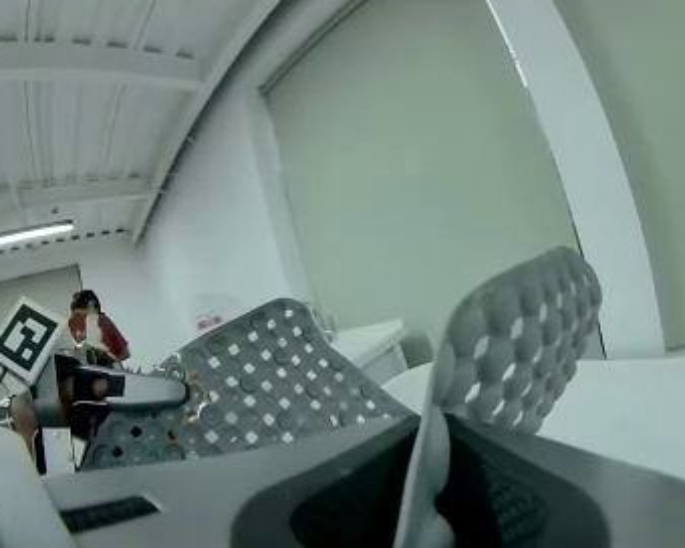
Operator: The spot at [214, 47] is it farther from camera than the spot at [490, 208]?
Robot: Yes
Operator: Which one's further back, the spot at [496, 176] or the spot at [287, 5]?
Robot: The spot at [287, 5] is further away.
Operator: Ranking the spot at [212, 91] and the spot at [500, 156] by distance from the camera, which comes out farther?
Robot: The spot at [212, 91] is further.
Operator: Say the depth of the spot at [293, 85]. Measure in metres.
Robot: Its depth is about 1.88 meters.
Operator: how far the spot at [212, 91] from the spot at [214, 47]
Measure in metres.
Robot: Around 0.34 meters.
